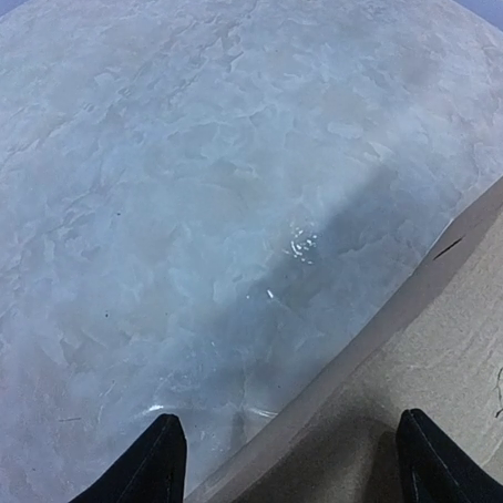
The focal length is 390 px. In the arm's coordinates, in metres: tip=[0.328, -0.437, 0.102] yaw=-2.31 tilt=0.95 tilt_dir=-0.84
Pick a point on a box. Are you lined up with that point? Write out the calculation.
Box: pixel (457, 348)
Spot straight below the gripper: (289, 431)
Error right in the picture ~ 0.050 m
Error up in the picture ~ 0.019 m
Picture right, in the arm's axes = (cos(yaw), sin(yaw)) = (cos(-2.31), sin(-2.31)) = (-0.674, -0.739)
Picture up, in the arm's axes = (-sin(yaw), cos(yaw)) = (0.739, -0.674)
Move = error right * picture right + error up * picture up = 0.050 * (-0.674, -0.739) + 0.019 * (0.739, -0.674) = (-0.020, -0.050) m
Target = tip + move = (0.328, -0.437) + (-0.020, -0.050) = (0.308, -0.487) m
Distance to move = sqrt((-0.020)**2 + (-0.050)**2) = 0.054 m
Lined up (within 0.02 m)? 0.054 >= 0.02, so no
